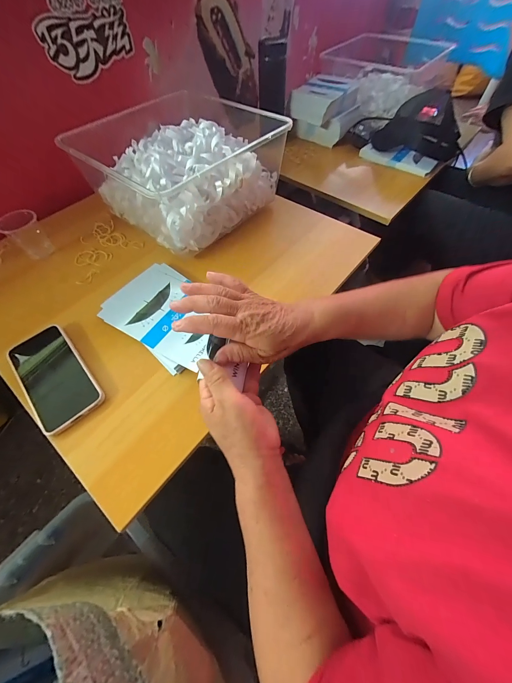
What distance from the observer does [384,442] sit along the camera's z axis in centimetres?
20.2

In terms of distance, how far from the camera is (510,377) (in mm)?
181

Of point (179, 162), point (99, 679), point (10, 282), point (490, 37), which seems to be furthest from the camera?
point (490, 37)

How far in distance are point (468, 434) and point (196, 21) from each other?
0.94 metres

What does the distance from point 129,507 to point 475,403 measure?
1.106 ft

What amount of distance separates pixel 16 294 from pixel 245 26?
89.8 centimetres

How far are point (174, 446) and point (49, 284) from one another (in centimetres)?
38.6

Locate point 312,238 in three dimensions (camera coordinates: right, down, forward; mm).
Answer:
(113, -204, 530)

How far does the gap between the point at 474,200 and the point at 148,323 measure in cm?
84.0

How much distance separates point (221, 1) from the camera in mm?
611

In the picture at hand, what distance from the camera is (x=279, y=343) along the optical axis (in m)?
0.27

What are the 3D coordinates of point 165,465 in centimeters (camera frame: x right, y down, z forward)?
(-10.5, 14.4, 31.2)

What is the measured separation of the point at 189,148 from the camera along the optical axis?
17.37 inches

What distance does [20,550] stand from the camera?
51.0 centimetres

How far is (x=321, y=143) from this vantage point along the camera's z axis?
2.690ft

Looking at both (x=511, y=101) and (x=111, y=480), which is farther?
(x=511, y=101)

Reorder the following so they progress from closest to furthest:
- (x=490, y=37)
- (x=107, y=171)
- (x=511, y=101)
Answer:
(x=107, y=171)
(x=511, y=101)
(x=490, y=37)

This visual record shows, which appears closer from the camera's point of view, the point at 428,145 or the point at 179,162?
the point at 179,162

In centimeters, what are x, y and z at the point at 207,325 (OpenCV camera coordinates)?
(-4.5, -1.5, 24.9)

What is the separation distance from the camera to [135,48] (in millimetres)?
557

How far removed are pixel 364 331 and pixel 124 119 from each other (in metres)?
0.62

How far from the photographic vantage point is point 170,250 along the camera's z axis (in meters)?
0.48
